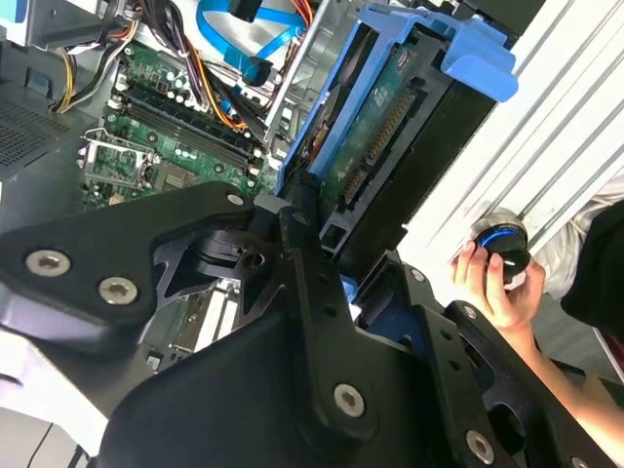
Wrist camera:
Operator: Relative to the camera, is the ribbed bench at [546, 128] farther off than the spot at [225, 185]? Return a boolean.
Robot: true
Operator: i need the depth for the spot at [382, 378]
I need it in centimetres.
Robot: roughly 8 centimetres
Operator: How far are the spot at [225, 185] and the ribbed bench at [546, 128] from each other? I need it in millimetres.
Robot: roughly 421 millimetres
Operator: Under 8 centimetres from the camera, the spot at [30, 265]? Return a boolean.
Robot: true
